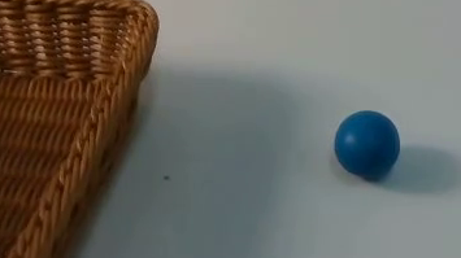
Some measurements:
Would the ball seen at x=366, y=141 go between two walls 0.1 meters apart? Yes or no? yes
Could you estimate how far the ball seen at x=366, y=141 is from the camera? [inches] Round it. 20 inches
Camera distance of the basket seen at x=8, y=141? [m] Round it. 0.54 meters
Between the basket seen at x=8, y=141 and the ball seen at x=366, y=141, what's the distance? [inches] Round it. 10 inches
